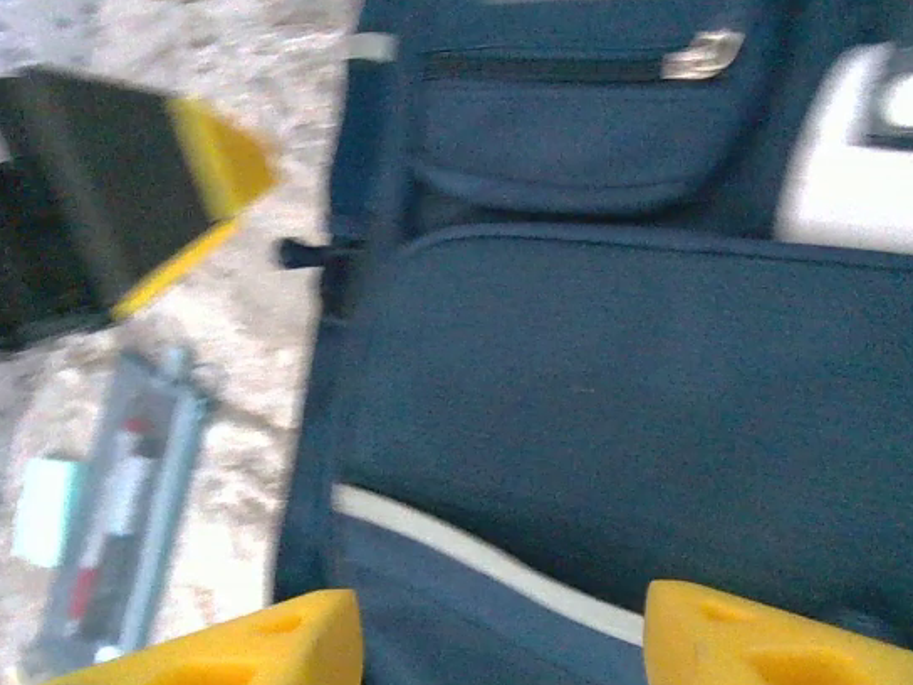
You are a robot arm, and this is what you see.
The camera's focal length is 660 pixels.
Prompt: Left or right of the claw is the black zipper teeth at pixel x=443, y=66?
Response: left

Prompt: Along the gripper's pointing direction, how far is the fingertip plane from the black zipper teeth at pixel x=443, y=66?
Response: about 7.5 in

